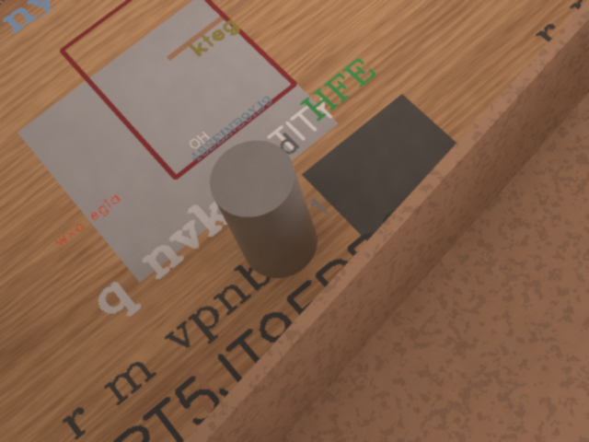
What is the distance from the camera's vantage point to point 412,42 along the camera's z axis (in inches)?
20.22

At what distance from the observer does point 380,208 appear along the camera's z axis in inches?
18.73

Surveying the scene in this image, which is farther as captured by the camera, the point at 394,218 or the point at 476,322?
the point at 476,322

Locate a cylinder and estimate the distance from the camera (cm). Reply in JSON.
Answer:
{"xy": [264, 208], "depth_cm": 41.0}

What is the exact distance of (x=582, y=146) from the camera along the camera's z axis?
18.38 inches

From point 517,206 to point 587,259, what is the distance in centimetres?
4.0

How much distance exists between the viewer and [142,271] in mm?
482

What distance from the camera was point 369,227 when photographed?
472mm

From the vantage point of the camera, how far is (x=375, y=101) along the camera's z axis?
19.76 inches

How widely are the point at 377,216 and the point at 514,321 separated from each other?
0.083 m

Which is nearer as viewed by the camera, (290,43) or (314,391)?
(314,391)

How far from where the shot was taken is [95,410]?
0.455 meters

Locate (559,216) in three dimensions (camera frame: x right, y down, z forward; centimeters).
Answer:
(12.1, -0.2, 45.3)

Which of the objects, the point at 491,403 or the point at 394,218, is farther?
the point at 491,403

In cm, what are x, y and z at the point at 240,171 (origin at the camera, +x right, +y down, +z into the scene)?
(-2.3, -2.1, 41.9)

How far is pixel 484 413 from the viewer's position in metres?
0.421

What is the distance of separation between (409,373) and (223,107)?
174 mm

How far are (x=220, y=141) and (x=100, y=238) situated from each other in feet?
0.255
